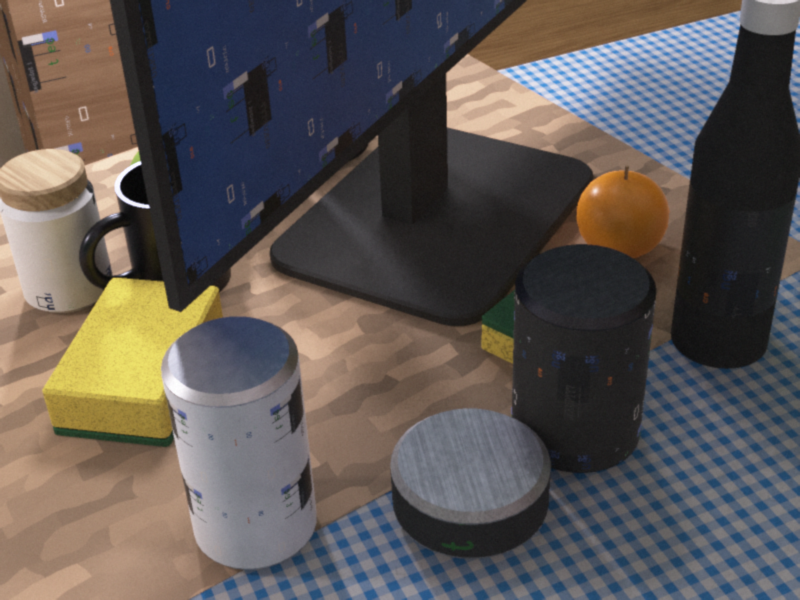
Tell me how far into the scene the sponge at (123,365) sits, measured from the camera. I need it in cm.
71 cm
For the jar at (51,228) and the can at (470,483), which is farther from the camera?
The jar
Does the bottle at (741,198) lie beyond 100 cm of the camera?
Nope
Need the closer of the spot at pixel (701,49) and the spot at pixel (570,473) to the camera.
The spot at pixel (570,473)
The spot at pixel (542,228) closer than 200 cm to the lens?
Yep
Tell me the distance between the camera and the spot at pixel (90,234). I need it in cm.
77 cm
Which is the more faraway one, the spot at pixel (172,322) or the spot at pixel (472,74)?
The spot at pixel (472,74)
